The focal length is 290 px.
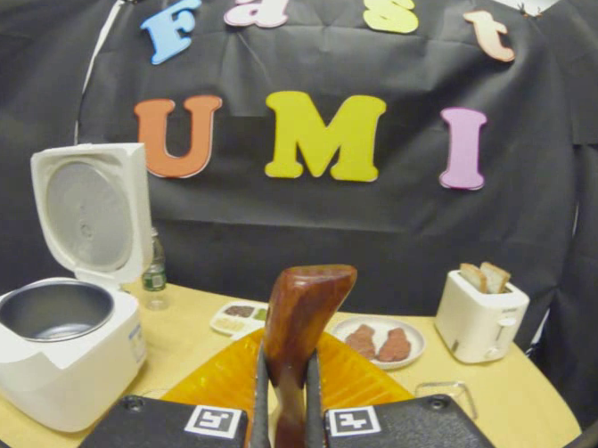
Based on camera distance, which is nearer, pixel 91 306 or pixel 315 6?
pixel 91 306

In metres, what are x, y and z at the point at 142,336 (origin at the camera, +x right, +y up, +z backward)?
(-0.240, -0.201, -0.363)

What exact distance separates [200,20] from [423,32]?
0.813 m

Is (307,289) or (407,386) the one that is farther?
(407,386)

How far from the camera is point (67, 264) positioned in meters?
0.378

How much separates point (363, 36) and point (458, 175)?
24.35 inches

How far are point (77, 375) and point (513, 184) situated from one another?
121.6 cm

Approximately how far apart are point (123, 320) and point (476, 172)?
1.034 m

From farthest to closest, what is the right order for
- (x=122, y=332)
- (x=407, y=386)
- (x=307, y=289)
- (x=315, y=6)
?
(x=315, y=6) → (x=407, y=386) → (x=122, y=332) → (x=307, y=289)

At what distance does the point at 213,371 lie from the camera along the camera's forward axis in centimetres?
8.9

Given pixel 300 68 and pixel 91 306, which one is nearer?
pixel 91 306

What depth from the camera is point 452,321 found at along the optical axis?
1.726 feet

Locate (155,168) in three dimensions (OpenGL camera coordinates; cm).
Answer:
(-48.1, 21.1, -85.9)

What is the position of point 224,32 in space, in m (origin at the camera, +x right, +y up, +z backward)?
(-0.251, 0.767, -0.765)

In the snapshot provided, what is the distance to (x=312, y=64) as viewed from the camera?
2.549 ft

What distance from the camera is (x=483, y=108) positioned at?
757 millimetres

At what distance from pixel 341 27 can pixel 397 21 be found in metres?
0.212

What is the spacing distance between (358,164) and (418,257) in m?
0.403

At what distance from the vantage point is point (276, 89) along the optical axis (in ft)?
2.625

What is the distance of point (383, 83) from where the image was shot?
0.774 m

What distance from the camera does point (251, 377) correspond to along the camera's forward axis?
0.287 ft

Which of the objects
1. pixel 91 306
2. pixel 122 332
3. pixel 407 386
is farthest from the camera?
pixel 407 386

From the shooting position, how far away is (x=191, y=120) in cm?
82.8
